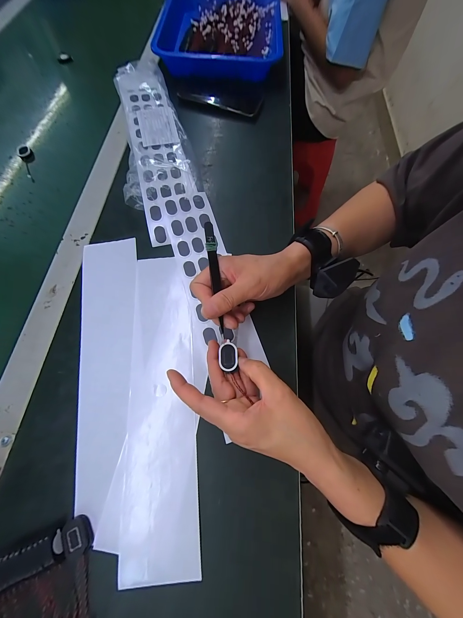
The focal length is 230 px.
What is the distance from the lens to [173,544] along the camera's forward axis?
0.704 feet

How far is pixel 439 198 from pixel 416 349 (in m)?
0.17

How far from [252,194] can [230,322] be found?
0.814 ft

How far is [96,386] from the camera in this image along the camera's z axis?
262 millimetres

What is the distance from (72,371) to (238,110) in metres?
0.53

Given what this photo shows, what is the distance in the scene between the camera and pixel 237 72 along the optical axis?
1.599 feet

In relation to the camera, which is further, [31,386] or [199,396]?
[31,386]

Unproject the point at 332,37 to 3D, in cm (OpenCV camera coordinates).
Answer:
(25.7, -69.1, 58.8)

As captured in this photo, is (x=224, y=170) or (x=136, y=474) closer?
(x=136, y=474)

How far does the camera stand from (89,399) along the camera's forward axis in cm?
25.7

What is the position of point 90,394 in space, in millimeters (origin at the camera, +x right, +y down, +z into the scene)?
(-158, 95, 259)

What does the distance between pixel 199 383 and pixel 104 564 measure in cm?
17.5

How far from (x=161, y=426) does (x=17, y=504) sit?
148mm

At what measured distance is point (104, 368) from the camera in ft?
0.88

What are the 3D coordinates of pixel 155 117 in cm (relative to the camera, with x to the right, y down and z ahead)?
(-13.2, -33.0, 39.9)

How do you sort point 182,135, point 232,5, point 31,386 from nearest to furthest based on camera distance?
point 31,386, point 182,135, point 232,5

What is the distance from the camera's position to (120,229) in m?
0.34

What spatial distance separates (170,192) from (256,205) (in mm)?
139

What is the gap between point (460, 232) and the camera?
20.3 cm

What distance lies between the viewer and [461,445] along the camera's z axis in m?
0.18

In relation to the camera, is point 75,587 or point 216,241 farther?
point 216,241

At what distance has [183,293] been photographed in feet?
1.03

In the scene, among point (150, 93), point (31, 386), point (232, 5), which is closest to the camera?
point (31, 386)
